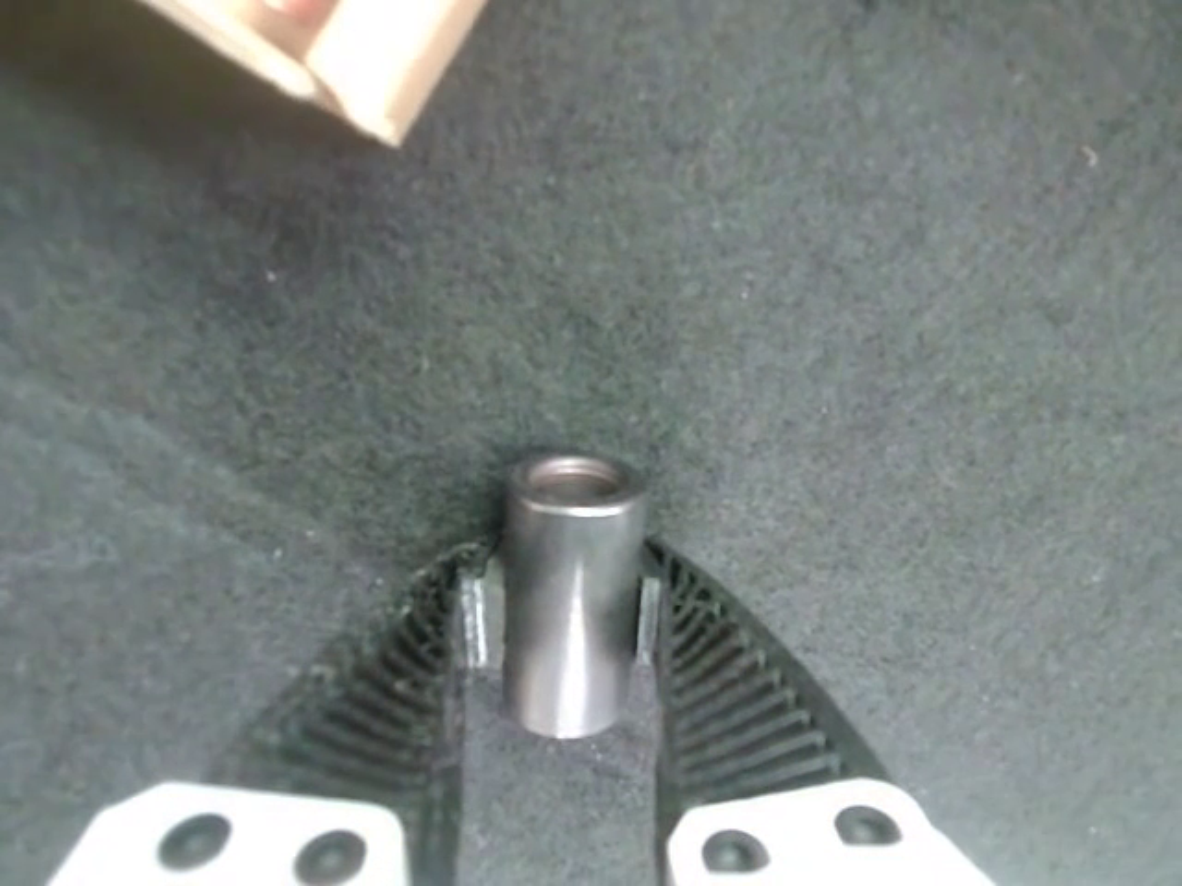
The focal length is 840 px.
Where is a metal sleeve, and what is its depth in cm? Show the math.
Position in the image: (577, 536)
Edge pixels: (556, 737), (579, 457)
Size in pixels = √((579 − 556)² + (737 − 457)²) = 281 px
True size ≈ 3.9 cm
Depth = focal length × true size ÷ size in pixels = 840 × 3.9 ÷ 281 = 11.7 cm
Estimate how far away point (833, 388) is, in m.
0.133
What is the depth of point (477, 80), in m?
0.114
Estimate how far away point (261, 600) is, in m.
0.126
